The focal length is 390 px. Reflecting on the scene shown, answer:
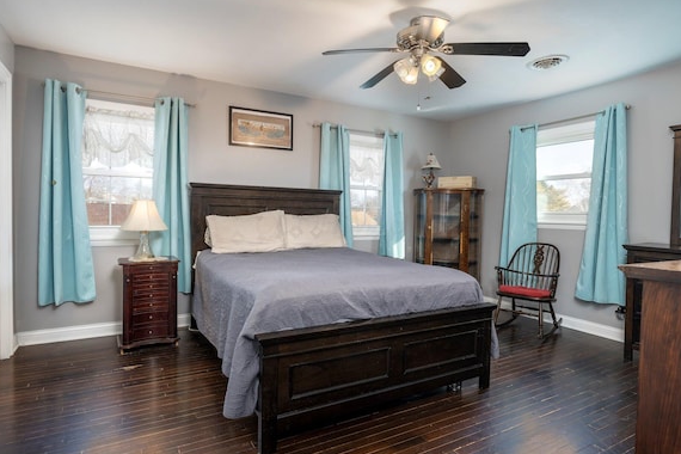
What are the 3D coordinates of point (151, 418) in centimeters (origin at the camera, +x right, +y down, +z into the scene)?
(-107, 109, 219)

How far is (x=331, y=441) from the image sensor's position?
204cm

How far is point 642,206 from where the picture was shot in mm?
3678

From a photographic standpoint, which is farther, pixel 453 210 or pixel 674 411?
pixel 453 210

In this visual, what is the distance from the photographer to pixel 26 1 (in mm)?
2449

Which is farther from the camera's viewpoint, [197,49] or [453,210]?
[453,210]

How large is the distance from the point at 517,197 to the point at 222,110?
3.48m

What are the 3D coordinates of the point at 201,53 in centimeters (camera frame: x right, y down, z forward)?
(-119, -148, 327)

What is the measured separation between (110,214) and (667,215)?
16.6ft

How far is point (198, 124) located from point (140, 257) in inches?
58.1

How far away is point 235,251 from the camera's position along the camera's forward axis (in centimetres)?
350

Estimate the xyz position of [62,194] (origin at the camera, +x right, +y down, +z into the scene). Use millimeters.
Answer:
(-2382, -283, 3273)

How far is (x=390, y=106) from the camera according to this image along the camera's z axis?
16.0 ft

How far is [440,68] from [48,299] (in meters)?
3.66

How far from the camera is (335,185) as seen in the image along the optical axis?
15.2ft

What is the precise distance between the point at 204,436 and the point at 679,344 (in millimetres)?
2072

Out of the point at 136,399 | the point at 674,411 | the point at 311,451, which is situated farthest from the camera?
the point at 136,399

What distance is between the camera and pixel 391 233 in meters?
4.93

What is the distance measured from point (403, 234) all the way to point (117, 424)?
12.1 feet

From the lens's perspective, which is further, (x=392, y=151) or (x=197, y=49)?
(x=392, y=151)

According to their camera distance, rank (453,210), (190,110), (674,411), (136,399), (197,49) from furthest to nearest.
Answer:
1. (453,210)
2. (190,110)
3. (197,49)
4. (136,399)
5. (674,411)

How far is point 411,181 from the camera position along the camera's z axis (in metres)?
5.39

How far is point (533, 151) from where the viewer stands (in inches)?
178
